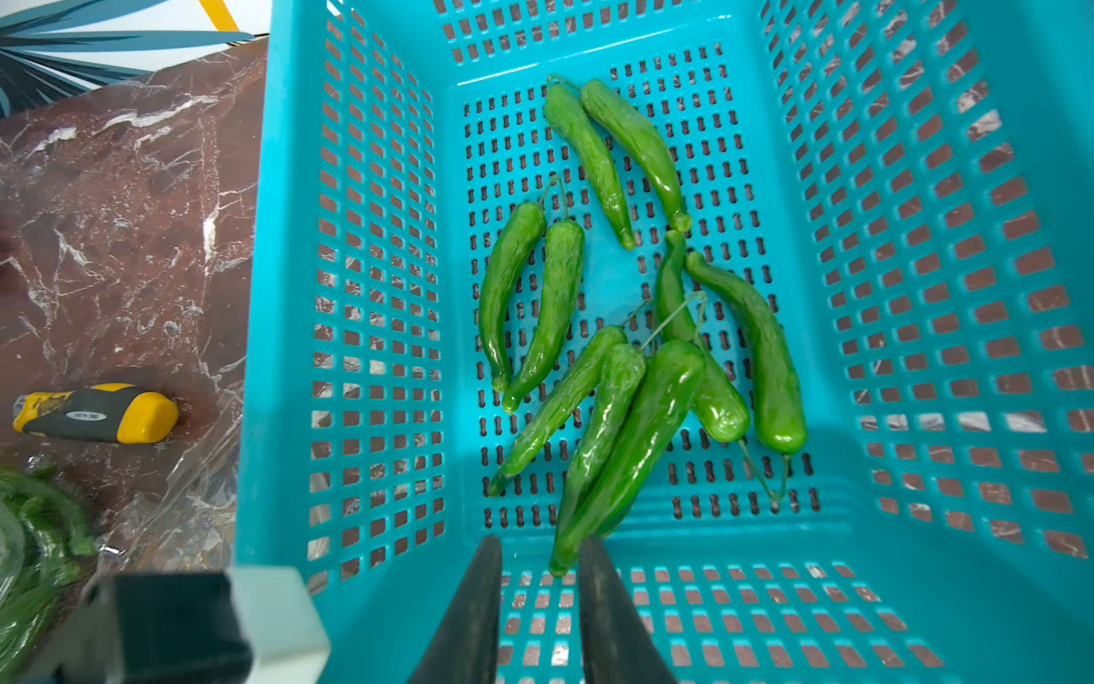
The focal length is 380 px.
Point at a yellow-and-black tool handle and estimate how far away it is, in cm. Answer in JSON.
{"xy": [115, 411], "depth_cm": 24.8}
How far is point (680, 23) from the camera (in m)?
0.238
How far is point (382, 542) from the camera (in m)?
0.163
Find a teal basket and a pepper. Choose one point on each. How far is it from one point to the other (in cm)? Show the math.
Teal basket: pixel (879, 136), depth ≈ 15.5 cm
Pepper: pixel (613, 112), depth ≈ 21.4 cm
Difference across the image ≈ 10.4 cm
Depth difference = 21.4 - 15.5 = 5.9 cm
Distance = √(difference across the image² + depth difference²) = √(10.4² + 5.9²) = 12.0 cm
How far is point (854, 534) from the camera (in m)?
0.171
